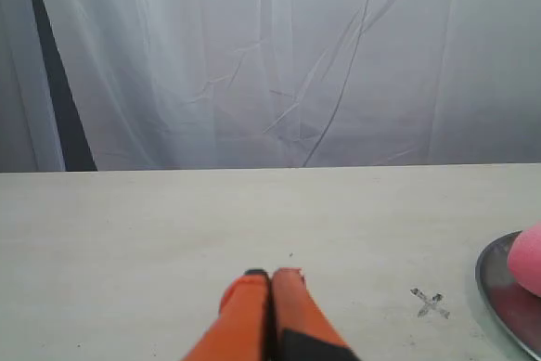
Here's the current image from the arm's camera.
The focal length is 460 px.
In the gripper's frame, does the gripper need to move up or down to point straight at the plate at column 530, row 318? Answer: down
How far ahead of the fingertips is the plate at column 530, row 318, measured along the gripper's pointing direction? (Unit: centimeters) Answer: 23.4
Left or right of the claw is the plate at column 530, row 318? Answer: right
